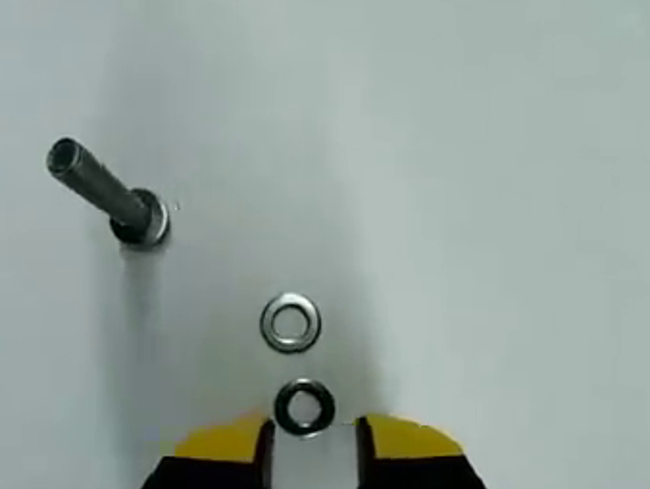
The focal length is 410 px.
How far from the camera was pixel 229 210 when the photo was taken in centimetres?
13.9

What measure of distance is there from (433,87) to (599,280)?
11.1 cm

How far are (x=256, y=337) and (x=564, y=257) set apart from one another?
0.127 m

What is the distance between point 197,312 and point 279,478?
6.5 cm

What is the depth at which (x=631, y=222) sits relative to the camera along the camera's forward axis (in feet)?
0.520

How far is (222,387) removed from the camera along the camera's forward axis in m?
0.127

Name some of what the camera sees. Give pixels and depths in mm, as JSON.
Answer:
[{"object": "dark washer", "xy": [306, 403], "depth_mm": 128}, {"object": "table", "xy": [518, 162], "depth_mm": 156}]

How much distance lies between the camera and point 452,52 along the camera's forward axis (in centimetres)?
16.4

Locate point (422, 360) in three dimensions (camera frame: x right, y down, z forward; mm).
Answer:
(34, 41, 136)

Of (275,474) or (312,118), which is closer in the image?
(275,474)

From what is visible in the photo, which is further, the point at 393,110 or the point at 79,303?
the point at 393,110

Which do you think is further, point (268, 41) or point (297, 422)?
point (268, 41)

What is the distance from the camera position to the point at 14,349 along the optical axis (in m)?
0.119

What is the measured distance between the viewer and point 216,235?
13.7 cm

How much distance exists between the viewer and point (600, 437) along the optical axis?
0.137 meters

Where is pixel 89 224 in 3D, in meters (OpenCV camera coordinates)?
(-0.087, -0.007, 0.133)

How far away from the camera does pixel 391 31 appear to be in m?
0.162

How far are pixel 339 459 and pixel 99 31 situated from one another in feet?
0.679
